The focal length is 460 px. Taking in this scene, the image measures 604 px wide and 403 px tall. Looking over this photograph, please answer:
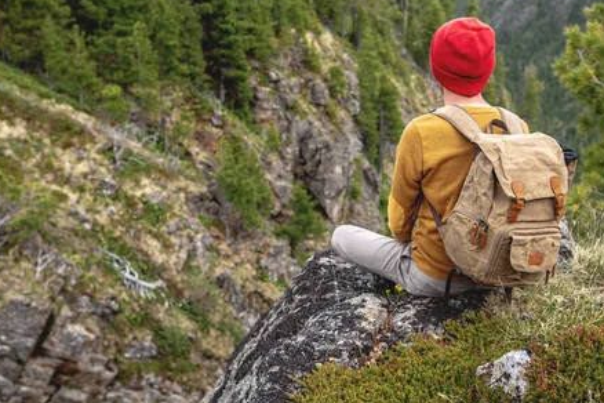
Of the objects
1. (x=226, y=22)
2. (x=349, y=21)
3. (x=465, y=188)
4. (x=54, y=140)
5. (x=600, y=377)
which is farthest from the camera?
(x=349, y=21)

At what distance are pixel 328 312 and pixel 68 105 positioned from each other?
19448 millimetres

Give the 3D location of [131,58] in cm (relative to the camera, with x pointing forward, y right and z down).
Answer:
(2073, -762, -644)

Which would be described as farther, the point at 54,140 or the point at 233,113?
the point at 233,113

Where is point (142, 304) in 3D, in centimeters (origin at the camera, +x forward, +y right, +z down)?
(1658, -552, 355)

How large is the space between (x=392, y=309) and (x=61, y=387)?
13418 millimetres

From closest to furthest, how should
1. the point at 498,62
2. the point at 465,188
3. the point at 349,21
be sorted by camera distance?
the point at 465,188 < the point at 349,21 < the point at 498,62

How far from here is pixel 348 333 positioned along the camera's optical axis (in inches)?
149

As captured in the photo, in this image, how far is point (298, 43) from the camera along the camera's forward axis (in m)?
37.4

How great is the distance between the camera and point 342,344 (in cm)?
368

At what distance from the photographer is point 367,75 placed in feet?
143

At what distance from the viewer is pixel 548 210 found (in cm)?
298

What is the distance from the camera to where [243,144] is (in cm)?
2711

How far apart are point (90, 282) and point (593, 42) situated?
15.4m

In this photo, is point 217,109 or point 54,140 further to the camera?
point 217,109

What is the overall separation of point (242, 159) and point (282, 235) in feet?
18.5

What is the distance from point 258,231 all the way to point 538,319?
22.7m

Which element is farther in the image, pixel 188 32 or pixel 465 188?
pixel 188 32

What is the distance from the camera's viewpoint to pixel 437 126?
3213 mm

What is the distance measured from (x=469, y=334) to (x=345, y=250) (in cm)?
146

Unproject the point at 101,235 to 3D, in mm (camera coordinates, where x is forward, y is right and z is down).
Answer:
(17056, -7185, 1181)

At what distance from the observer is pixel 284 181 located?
30.2 meters

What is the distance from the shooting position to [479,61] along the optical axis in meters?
3.14
